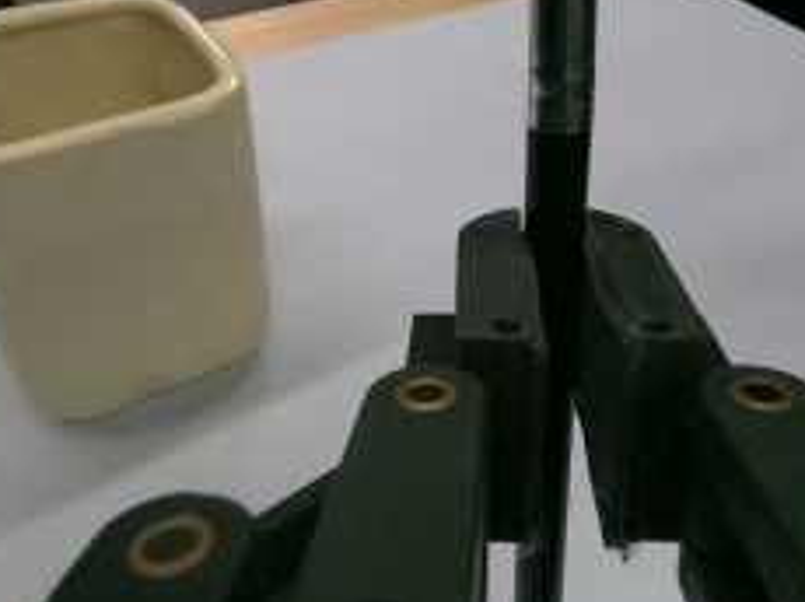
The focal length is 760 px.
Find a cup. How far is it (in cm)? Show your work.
Position in the image: (68, 99)
Edges: (33, 5), (183, 382)
Apparent span = √((183 - 33)² + (382 - 5)²) = 406 px
Physical span ≈ 12.6 cm
Depth = focal length × physical span / apparent span = 760 × 12.6 / 406 = 23.6 cm
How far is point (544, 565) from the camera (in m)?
0.104
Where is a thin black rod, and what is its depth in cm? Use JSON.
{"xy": [558, 204], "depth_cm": 8.0}
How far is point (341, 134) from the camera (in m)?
0.383
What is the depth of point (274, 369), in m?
0.267
